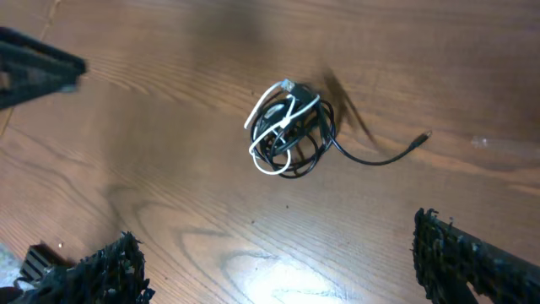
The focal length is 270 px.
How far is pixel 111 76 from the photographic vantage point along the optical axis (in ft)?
2.043

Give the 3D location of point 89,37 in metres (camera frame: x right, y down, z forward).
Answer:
(-0.456, -0.289, 0.692)

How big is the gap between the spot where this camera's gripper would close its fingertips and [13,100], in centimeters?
25.8

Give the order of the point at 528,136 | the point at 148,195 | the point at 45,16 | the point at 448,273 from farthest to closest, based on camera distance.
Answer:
the point at 45,16, the point at 148,195, the point at 528,136, the point at 448,273

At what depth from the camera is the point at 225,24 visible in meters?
0.513

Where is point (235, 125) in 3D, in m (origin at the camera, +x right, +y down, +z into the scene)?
(-0.053, -0.042, 0.458)

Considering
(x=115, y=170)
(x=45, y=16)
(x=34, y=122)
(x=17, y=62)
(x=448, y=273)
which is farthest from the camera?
(x=45, y=16)

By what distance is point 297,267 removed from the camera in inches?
14.64

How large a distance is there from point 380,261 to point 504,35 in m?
0.312

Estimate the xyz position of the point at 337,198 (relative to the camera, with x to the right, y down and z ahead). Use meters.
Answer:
(0.095, 0.064, 0.369)

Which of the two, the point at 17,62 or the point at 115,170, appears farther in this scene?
the point at 115,170

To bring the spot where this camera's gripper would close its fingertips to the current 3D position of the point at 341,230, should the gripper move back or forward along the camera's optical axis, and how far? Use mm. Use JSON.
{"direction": "forward", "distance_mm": 264}

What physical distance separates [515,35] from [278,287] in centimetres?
43.2

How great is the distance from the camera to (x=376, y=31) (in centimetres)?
39.3

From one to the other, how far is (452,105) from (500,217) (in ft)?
0.447

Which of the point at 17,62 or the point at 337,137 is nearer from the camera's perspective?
the point at 17,62

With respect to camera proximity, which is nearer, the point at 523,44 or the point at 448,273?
the point at 448,273

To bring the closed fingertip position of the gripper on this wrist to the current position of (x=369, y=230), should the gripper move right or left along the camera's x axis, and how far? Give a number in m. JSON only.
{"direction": "right", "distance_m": 0.129}

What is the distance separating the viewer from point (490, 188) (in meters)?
0.303

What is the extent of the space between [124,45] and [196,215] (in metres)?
0.445

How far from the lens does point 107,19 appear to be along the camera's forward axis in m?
0.676

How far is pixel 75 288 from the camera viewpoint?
0.220ft

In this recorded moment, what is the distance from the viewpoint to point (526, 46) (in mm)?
317

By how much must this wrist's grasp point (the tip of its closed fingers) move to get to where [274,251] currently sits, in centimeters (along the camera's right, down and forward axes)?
(1.0, 10.8, 29.4)

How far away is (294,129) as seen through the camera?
0.355 metres

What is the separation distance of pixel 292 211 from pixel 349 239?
85 mm

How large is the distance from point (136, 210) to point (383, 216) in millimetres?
427
